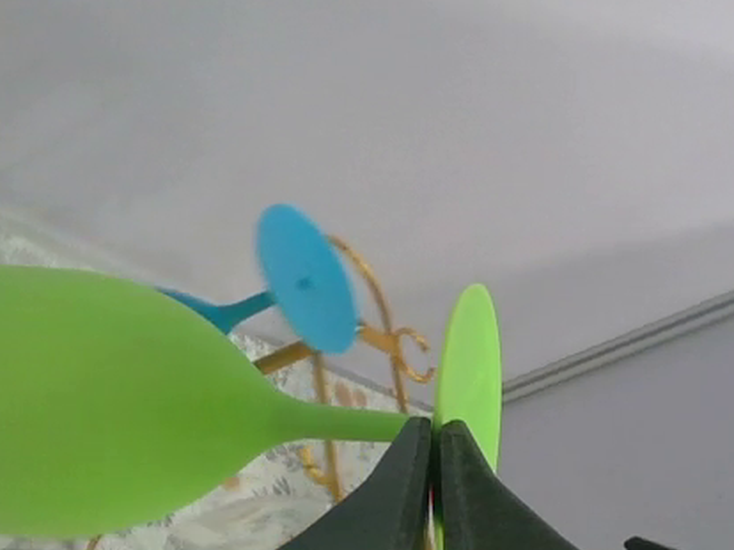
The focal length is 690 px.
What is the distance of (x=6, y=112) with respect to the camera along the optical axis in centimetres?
55.6

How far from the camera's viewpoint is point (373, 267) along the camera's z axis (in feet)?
2.564

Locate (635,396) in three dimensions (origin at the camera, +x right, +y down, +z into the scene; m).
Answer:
(0.406, 0.182, 0.994)

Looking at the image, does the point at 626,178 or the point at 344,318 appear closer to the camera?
the point at 344,318

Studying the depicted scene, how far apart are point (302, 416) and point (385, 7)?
1.371 ft

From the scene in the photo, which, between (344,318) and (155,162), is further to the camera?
(155,162)

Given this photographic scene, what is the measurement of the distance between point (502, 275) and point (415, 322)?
0.136 metres

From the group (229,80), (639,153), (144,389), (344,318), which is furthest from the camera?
(639,153)

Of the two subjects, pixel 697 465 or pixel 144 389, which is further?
pixel 697 465

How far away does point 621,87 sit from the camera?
1.962 feet

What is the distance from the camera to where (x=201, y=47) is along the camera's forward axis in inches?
20.62

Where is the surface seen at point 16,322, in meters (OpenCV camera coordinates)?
(-0.068, 0.010, 0.143)

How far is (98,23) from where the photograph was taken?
501 mm

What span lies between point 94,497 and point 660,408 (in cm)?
96.7

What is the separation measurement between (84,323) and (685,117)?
2.069ft

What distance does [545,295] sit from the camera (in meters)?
0.888

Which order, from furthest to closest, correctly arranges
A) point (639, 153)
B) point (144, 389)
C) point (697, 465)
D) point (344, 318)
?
1. point (697, 465)
2. point (639, 153)
3. point (344, 318)
4. point (144, 389)

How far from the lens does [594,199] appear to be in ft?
2.392

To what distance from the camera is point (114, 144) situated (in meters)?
0.593

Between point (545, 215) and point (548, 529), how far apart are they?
68.6cm

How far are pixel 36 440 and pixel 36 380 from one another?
12 mm

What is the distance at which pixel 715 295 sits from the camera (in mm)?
952

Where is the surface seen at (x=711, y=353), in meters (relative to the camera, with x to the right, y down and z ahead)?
(0.502, 0.113, 0.948)
